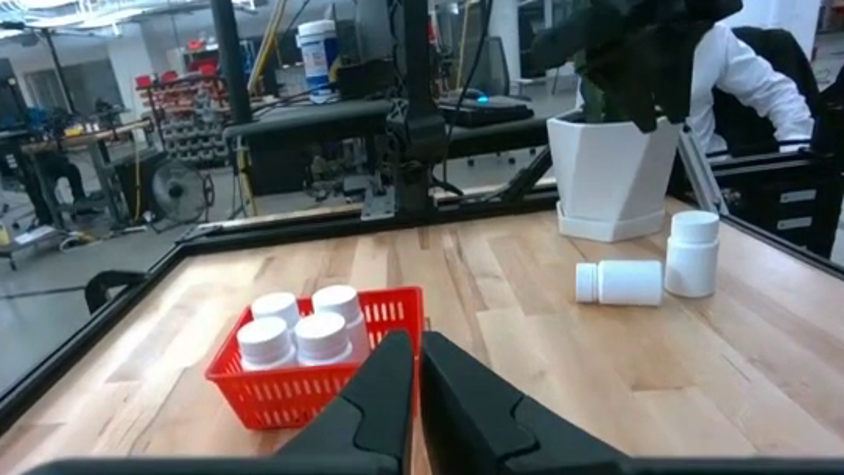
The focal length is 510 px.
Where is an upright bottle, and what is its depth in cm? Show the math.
Location: (692, 251)
Opposite edges: (689, 296), (695, 210)
Size in the image = sqrt((695 - 689)^2 + (296 - 210)^2) = 86 px
True size ≈ 7.6 cm
Distance from the camera = focal length * true size / size in the image = 510 * 7.6 / 86 = 45.1 cm
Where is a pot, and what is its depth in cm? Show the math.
Location: (614, 173)
Opposite edges: (609, 242), (613, 122)
Size in the image = sqrt((613 - 609)^2 + (242 - 122)^2) = 120 px
True size ≈ 13.2 cm
Distance from the camera = focal length * true size / size in the image = 510 * 13.2 / 120 = 56.1 cm
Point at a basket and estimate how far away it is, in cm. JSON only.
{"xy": [320, 371], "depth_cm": 32.4}
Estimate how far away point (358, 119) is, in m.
0.93
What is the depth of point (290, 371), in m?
0.32
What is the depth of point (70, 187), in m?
3.63
